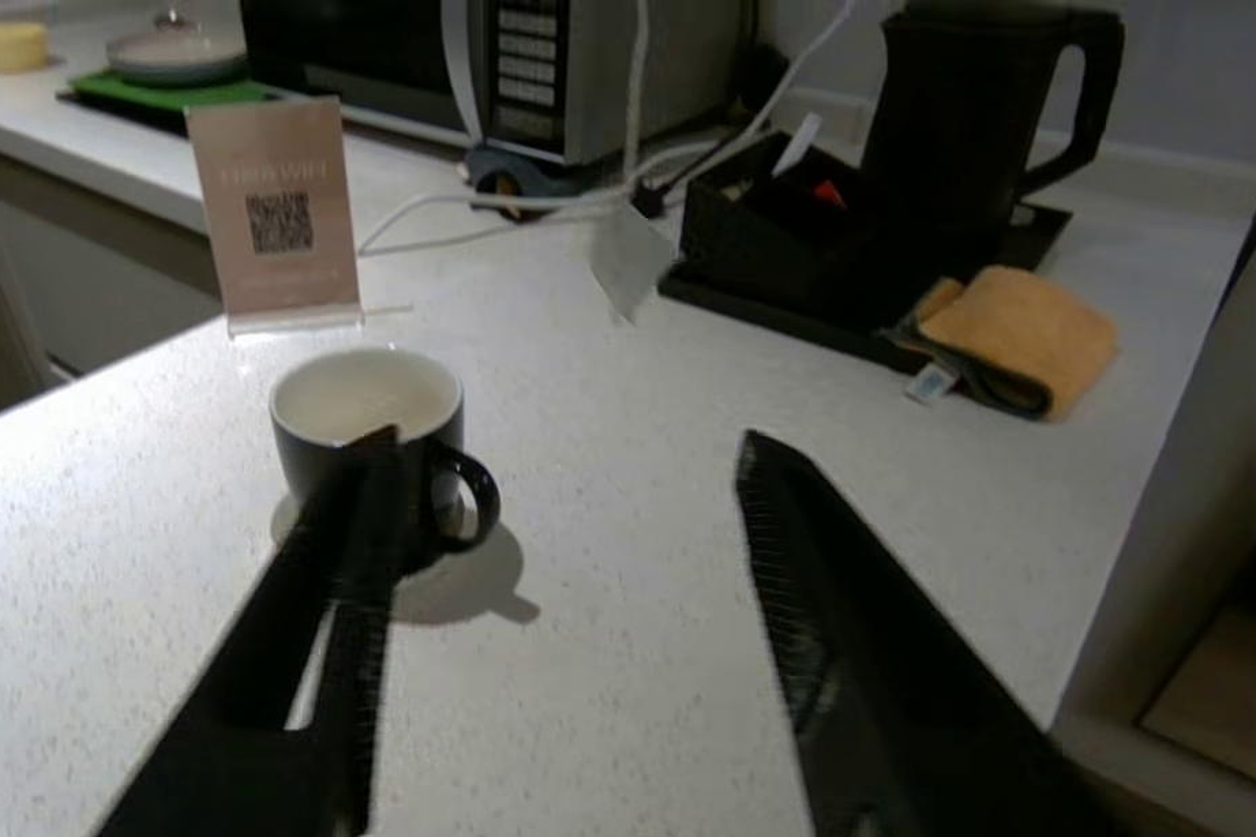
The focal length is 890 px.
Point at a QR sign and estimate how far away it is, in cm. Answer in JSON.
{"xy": [280, 216], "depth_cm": 62.0}
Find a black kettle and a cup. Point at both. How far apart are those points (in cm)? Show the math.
Black kettle: pixel (977, 49), depth ≈ 65.4 cm
Cup: pixel (347, 393), depth ≈ 45.0 cm
Gap in the image plane ≈ 52.1 cm
Depth gap = 65.4 - 45.0 = 20.4 cm
Distance = √(gap in the image plane² + depth gap²) = √(52.1² + 20.4²) = 56.0 cm
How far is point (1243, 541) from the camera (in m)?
0.951
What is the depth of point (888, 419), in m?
0.570
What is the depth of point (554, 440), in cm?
55.3
